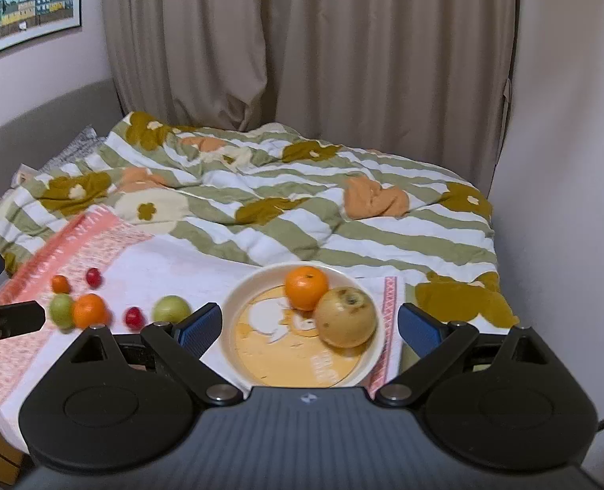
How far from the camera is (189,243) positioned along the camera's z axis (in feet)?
2.51

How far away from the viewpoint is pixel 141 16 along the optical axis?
1086 mm

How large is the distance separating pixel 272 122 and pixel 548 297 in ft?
4.61

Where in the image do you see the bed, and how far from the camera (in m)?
[343, 214], 0.859 m

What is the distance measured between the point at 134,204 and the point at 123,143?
464 millimetres

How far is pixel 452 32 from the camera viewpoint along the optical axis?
894 mm

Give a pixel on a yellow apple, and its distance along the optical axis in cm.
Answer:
(346, 317), 30.7 cm

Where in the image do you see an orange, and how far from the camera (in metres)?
(305,287), 0.362 metres

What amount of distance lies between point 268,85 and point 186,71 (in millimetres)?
442

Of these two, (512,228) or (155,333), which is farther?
(512,228)

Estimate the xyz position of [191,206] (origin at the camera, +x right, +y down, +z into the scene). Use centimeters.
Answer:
(-34.1, -11.7, 86.7)

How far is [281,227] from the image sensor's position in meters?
0.75

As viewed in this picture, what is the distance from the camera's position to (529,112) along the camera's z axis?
748 millimetres

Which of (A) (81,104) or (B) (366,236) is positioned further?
(A) (81,104)

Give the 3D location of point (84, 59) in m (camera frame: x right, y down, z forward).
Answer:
(-1.273, -1.062, 1.105)

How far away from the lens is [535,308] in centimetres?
64.4

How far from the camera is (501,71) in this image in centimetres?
85.9

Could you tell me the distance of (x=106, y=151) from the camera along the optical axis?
1065 millimetres

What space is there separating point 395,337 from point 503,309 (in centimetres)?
29.2

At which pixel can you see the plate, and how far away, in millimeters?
[240, 305], 379 millimeters

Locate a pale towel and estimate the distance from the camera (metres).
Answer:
[176, 266], 0.448 metres

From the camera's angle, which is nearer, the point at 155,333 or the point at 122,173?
the point at 155,333
